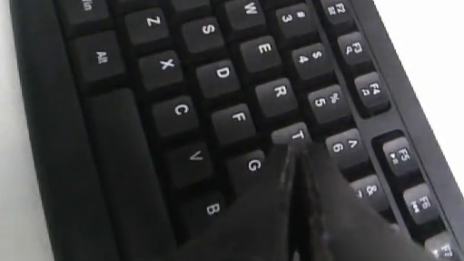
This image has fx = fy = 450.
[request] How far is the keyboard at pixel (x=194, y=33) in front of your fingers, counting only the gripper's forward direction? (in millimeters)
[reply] 67 mm
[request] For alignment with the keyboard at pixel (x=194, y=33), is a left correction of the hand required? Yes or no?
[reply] Yes
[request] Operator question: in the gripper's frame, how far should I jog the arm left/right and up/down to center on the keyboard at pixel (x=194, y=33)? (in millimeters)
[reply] 38 mm left / 28 mm up
